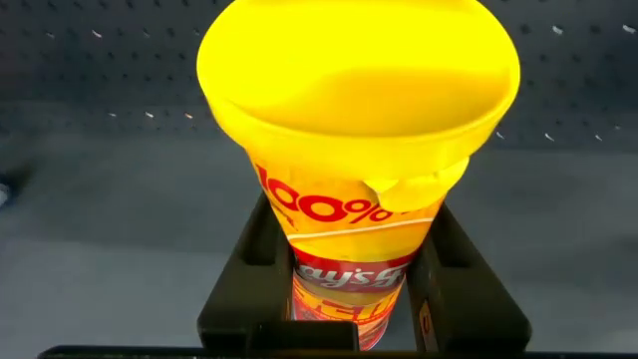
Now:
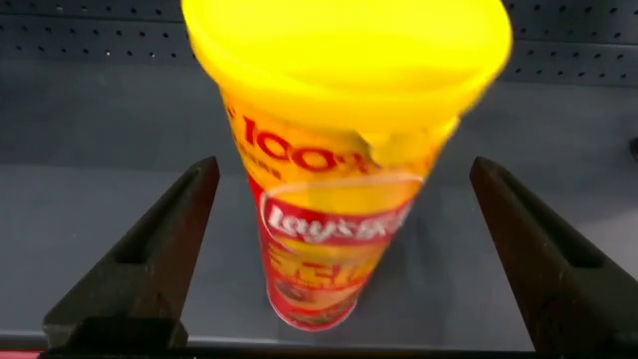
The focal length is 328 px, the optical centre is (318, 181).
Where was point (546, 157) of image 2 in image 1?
[574, 243]
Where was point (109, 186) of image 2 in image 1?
[126, 269]
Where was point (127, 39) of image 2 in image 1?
[154, 117]
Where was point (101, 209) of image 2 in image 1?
[117, 293]
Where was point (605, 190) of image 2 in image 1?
out of view
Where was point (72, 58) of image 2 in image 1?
[110, 132]
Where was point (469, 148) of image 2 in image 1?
[483, 231]
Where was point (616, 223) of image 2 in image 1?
out of view
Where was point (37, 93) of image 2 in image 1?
[79, 168]
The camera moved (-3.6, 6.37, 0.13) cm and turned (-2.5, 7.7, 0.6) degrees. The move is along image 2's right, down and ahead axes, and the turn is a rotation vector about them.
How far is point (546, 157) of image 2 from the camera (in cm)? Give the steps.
In image 1: (574, 243)
Lens distortion: small
With the camera's turn undone = (574, 243) rotated by (2.5, -7.7, -0.6) degrees = (509, 221)
Parallax in y = 221 - 157 = 64 px
Pixels from centre = 221 - 181 = 40 px
Depth = (focal length × move down - pixels from centre × move ahead) / parallax = (328 × 6.37 - 40 × 0.13) / 64 = (2089.36 - 5.2) / 64 = 2084.16 / 64 = 32.6 cm
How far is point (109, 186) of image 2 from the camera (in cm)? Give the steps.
In image 1: (126, 269)
Lens distortion: small
With the camera's turn undone = (126, 269) rotated by (2.5, -7.7, -0.6) degrees = (65, 264)
Parallax in y = 264 - 186 = 78 px
Pixels from centre = 264 - 181 = 83 px
Depth = (focal length × move down - pixels from centre × move ahead) / parallax = (328 × 6.37 - 83 × 0.13) / 78 = (2089.36 - 10.79) / 78 = 2078.57 / 78 = 26.6 cm
